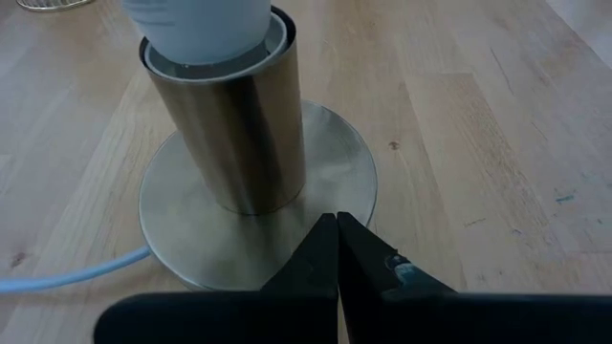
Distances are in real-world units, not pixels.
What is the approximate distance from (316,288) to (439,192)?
0.343 ft

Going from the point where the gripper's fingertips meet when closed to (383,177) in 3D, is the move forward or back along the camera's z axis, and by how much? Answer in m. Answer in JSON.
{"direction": "forward", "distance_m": 0.040}

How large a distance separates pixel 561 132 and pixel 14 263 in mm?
267

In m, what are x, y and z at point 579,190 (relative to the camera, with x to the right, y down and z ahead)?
(0.126, 0.007, 0.142)

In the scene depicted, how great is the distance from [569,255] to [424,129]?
0.274 feet

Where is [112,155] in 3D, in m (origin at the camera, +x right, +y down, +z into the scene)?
(-0.104, -0.010, 0.163)

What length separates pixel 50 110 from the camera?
0.184 meters

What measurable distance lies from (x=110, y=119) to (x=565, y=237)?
0.236m

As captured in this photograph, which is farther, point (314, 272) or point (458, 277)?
point (458, 277)

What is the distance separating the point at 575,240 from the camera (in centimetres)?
12.8

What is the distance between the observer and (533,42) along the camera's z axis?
0.691 ft

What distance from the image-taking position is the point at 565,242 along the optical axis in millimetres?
127

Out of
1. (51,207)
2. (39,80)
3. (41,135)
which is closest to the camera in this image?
(51,207)

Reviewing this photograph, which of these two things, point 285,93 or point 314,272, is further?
point 285,93

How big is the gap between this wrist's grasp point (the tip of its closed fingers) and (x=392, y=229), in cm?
3.6

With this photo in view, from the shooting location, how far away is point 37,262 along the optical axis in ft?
0.424

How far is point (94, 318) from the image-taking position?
11.6 cm

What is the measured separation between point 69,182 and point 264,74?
0.432 ft

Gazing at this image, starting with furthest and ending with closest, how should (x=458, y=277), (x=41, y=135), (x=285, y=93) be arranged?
(x=41, y=135) > (x=458, y=277) > (x=285, y=93)

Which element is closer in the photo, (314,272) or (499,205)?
(314,272)

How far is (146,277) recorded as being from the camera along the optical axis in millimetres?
125

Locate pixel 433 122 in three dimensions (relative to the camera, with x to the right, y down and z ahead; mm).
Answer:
(69, -29, 170)

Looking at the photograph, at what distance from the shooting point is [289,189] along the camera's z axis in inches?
5.13

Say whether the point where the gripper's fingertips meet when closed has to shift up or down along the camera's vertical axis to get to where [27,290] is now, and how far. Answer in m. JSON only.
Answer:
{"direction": "down", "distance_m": 0.027}

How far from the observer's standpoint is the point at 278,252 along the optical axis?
0.124 m

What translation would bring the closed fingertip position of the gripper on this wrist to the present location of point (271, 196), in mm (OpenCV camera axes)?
(-25, -10, 17)

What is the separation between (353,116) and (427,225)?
0.074 metres
